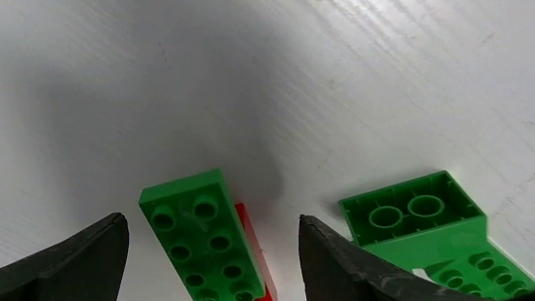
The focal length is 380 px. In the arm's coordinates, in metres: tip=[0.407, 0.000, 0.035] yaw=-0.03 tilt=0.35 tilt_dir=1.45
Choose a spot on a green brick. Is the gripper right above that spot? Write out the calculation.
Green brick: pixel (190, 215)
Going straight down, the gripper lands at: (211, 223)
Error right in the image ≈ -0.008 m
Error up in the image ≈ 0.008 m
Image right, in the arm's axes = (cos(yaw), sin(yaw)) = (cos(-0.03), sin(-0.03)) = (1.000, -0.030)
Image up, in the arm's axes = (-sin(yaw), cos(yaw)) = (0.030, 1.000)
Move = error right · image right + error up · image up = -0.008 · (1.000, -0.030) + 0.008 · (0.030, 1.000) = (-0.008, 0.008) m
Goal = tip + move = (0.407, 0.000) + (-0.008, 0.008) = (0.399, 0.008) m
Distance to move = √((-0.008)² + 0.008²) = 0.011 m
Lined up (within 0.02 m)? 0.011 < 0.02, so yes
